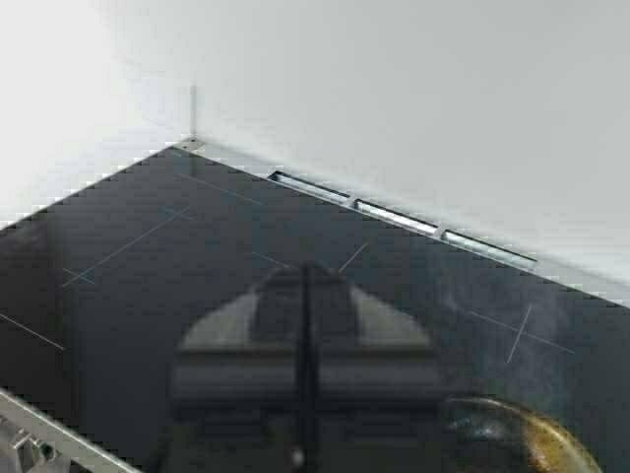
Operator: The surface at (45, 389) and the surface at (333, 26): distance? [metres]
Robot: about 0.572 metres
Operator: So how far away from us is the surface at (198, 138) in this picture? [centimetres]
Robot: about 105.4 centimetres
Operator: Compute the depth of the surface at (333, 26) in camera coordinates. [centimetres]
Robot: about 86.5 centimetres
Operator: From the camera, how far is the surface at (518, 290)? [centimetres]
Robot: about 81.6 centimetres
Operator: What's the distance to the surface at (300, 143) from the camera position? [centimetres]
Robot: about 97.6 centimetres
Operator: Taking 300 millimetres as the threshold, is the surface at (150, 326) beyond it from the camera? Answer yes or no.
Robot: yes
